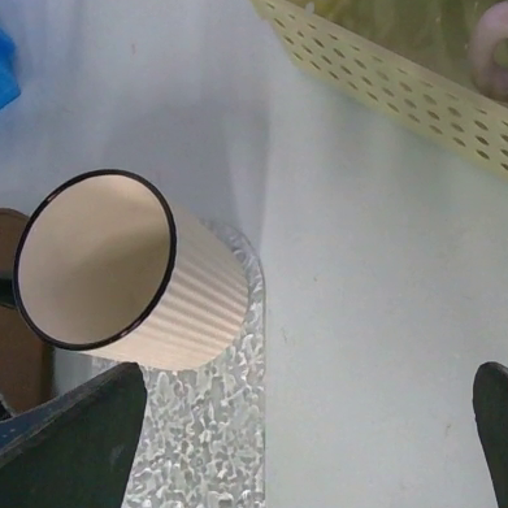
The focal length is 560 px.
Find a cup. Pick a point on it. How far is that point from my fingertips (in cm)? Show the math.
Where the fingertips would meet: at (306, 374), depth ≈ 14.9 cm
Cup: at (130, 278), depth ≈ 32.5 cm
Forward = object depth − fingertip depth = 32.5 − 14.9 = 17.6 cm
Right of the fingertips ≈ -10.3 cm
Down from the fingertips ≈ -3.6 cm
Total distance = √(forward² + right² + down²) = √(17.6² + (-10.3)² + (-3.6)²) = 20.7 cm
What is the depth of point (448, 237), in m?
0.310
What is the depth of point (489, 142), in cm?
27.4
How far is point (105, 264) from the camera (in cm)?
30.6
